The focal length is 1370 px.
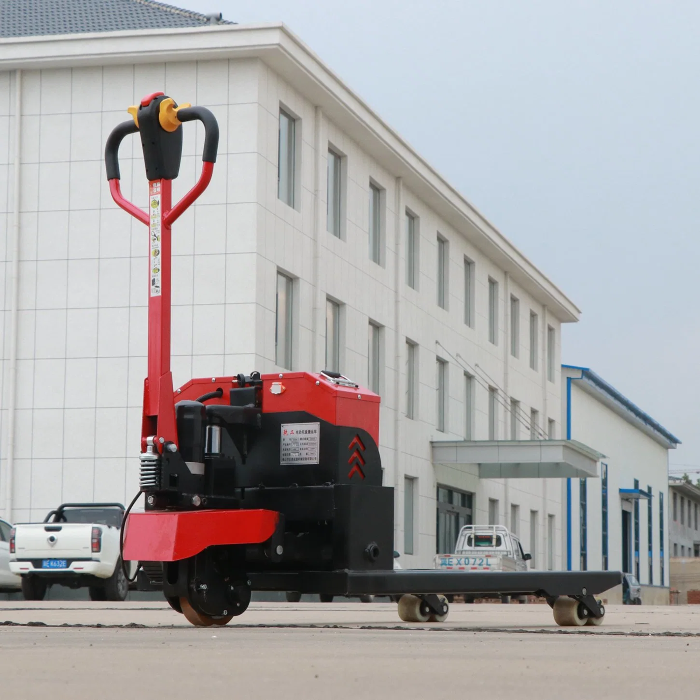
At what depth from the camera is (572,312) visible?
55594 millimetres

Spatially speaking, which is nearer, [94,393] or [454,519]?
[94,393]

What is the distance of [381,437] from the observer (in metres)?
35.1

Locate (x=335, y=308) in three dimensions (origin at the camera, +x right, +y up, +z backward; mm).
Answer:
(-354, 1003, -33031)

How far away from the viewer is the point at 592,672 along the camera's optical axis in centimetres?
592

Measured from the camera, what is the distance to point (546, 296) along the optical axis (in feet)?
171

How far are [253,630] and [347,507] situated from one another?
1.10 meters

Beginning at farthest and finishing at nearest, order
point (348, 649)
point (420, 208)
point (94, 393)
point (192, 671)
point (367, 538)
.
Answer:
point (420, 208), point (94, 393), point (367, 538), point (348, 649), point (192, 671)

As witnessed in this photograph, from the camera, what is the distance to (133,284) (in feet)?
94.6

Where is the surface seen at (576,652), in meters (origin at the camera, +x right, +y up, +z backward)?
(1.22, -1.63, -7.39)

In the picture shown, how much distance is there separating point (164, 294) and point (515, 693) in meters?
5.26

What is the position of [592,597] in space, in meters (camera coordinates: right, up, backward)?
(2.10, -2.14, -11.88)

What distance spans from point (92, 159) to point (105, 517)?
374 inches

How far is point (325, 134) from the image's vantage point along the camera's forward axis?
105ft

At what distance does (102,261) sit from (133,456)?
4202mm

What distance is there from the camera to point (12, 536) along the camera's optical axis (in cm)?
2134

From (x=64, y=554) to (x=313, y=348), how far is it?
11036 mm

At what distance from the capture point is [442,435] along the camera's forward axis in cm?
4069

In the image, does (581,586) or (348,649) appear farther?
(581,586)

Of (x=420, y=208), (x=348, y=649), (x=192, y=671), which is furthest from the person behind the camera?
(x=420, y=208)

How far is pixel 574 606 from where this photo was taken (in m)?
11.8

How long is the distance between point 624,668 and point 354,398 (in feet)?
14.6

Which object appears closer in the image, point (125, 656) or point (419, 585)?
point (125, 656)
